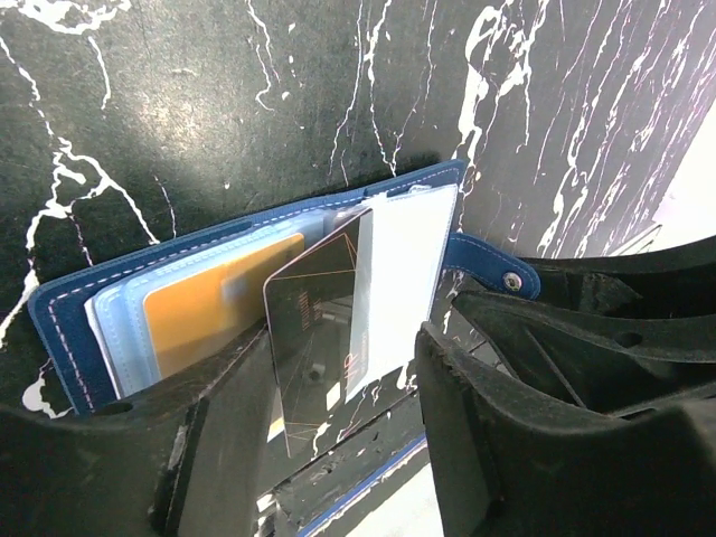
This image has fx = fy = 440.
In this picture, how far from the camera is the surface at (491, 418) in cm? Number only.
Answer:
7.2
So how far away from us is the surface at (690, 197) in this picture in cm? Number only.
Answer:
60.2
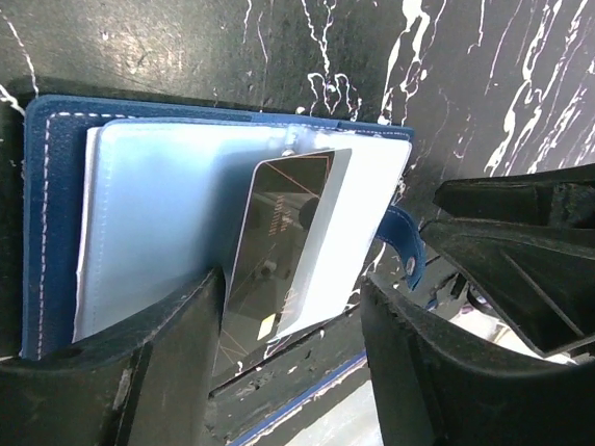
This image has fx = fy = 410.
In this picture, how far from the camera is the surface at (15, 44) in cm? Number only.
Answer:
8.0
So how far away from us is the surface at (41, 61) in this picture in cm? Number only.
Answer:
8.5
